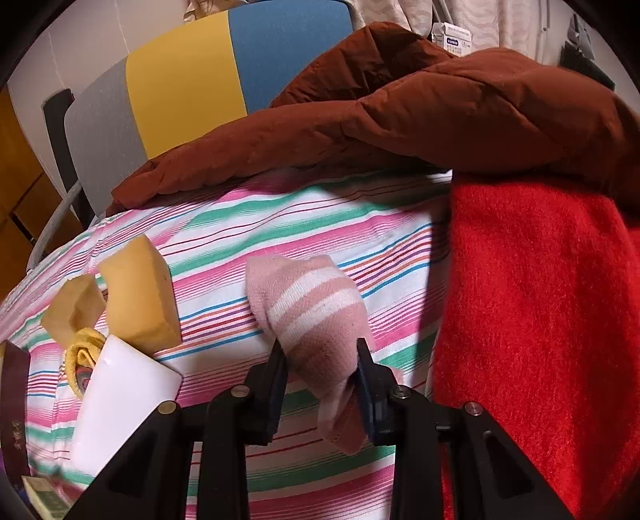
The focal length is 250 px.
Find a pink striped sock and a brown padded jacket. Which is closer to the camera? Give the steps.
Pink striped sock: at (316, 312), depth: about 10.7 cm
Brown padded jacket: at (400, 112), depth: about 13.1 cm
Compare the depths: 10.7 < 13.1
Answer: pink striped sock
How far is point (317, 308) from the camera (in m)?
0.108
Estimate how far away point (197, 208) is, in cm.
23.9
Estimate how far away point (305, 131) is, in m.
0.166
